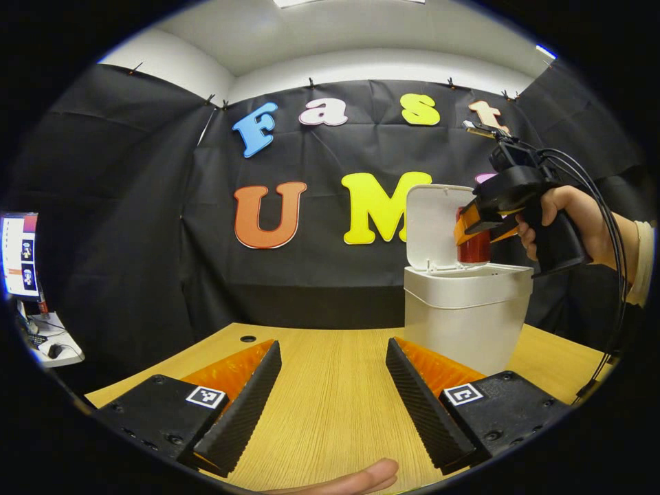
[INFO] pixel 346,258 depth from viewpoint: 75 cm
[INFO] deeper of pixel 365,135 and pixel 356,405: pixel 365,135
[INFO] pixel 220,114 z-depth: 85 cm
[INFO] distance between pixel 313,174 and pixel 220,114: 71 cm
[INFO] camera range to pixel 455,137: 76 cm
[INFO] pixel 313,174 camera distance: 79 cm
